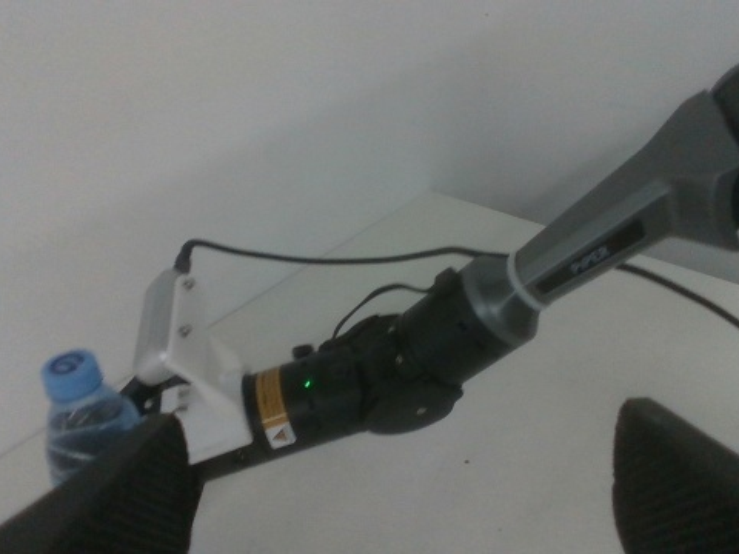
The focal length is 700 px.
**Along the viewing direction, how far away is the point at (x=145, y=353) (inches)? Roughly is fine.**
15 in

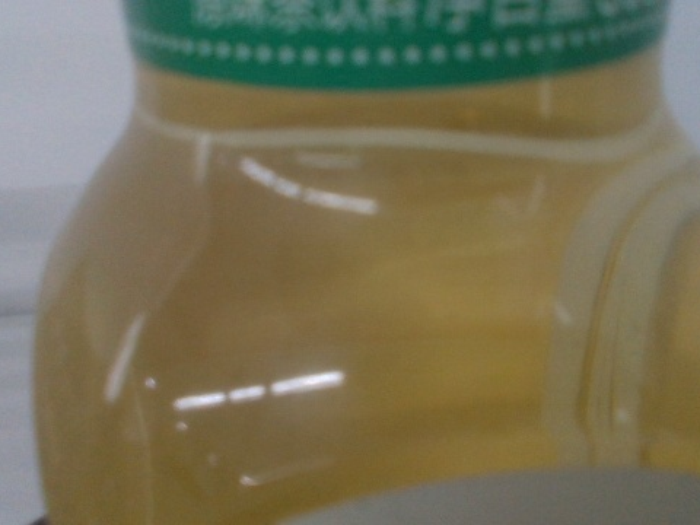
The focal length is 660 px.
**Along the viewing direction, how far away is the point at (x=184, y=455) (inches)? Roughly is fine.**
4 in

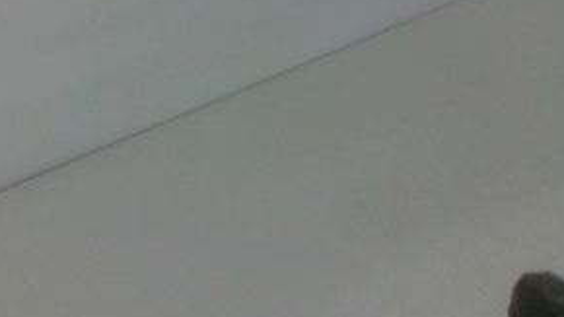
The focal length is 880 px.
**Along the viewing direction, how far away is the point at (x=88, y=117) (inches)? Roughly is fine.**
25 in

